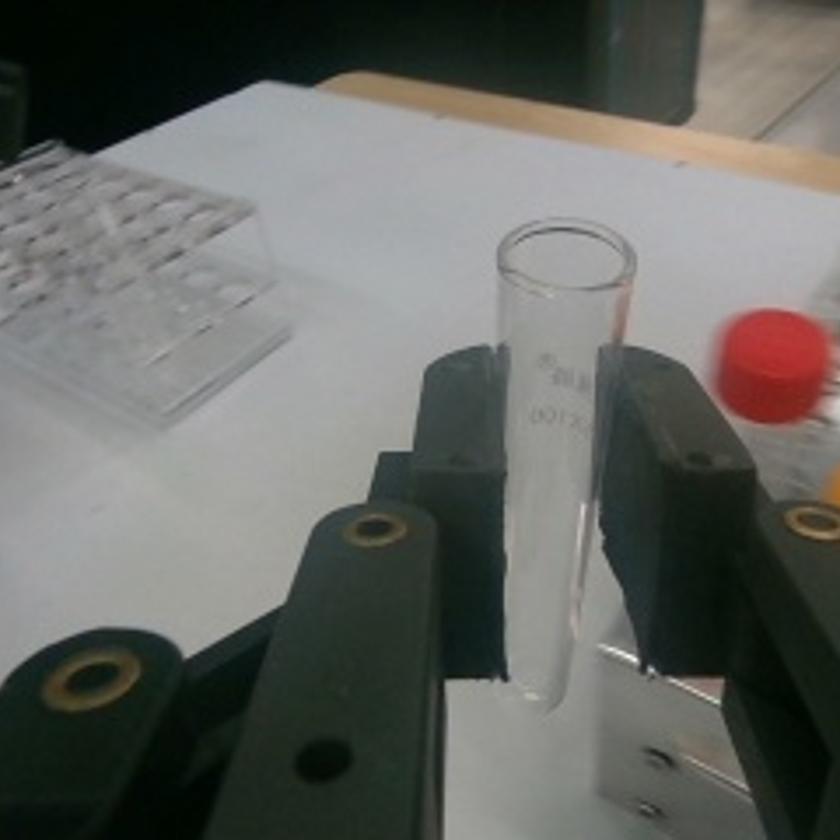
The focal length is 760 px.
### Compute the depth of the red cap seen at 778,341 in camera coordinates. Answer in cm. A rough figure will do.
The range from the camera to the red cap seen at 778,341 is 13 centimetres.

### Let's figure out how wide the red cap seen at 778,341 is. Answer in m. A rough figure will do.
Side to side, the width of the red cap seen at 778,341 is about 0.02 metres.

